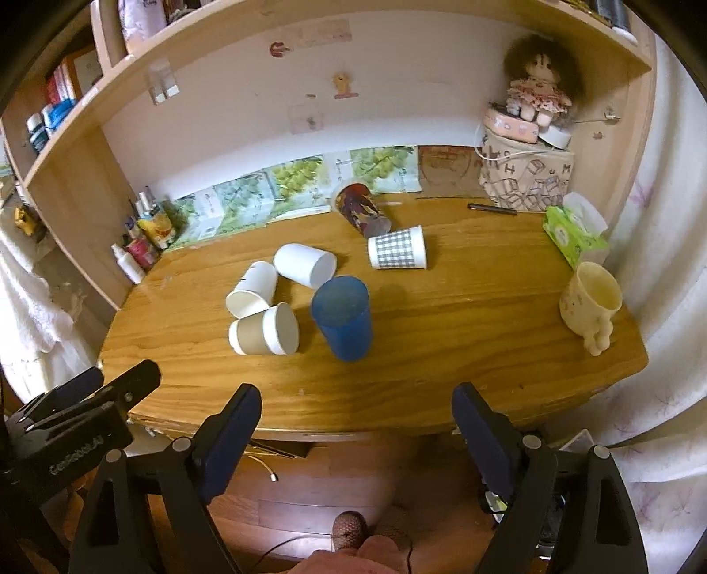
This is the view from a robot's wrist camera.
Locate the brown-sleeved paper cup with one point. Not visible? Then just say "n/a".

<264, 330>

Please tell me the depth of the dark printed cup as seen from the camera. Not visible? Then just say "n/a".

46.4 cm.

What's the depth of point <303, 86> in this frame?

41.1 cm.

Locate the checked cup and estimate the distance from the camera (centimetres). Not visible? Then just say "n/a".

<397, 253>, 40.3 cm

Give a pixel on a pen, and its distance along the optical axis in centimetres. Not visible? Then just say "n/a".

<492, 209>, 50.7 cm

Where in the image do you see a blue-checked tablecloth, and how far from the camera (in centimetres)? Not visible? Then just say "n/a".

n/a

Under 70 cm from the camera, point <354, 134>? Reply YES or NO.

YES.

